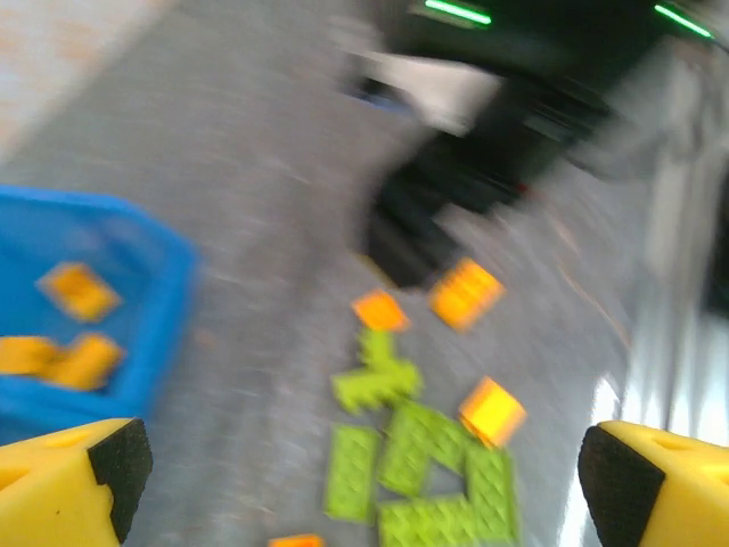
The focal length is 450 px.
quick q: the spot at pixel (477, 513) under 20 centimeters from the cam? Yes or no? No.
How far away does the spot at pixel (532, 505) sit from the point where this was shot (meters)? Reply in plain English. The spot at pixel (532, 505) has a depth from the camera of 0.334 meters.
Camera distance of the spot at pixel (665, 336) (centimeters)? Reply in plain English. From the lens, the spot at pixel (665, 336) is about 39.5 centimeters away.
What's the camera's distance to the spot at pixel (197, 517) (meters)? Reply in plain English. The distance between the lens and the spot at pixel (197, 517) is 0.334 meters.
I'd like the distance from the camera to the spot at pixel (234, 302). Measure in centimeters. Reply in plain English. Looking through the camera, the spot at pixel (234, 302) is about 41.9 centimeters away.
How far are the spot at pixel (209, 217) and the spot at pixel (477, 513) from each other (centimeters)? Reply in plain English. The actual distance between the spot at pixel (209, 217) and the spot at pixel (477, 513) is close to 36.6 centimeters.
